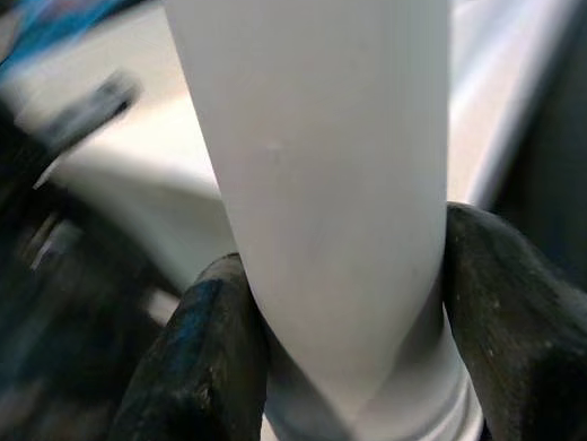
Given point (173, 349) and point (288, 396), the farther one from the lens is point (288, 396).
In the real scene, point (246, 314) and point (288, 396) are separated by 2.1 cm, point to point.
Point (227, 314) has a depth from the camera of 7.2 cm.
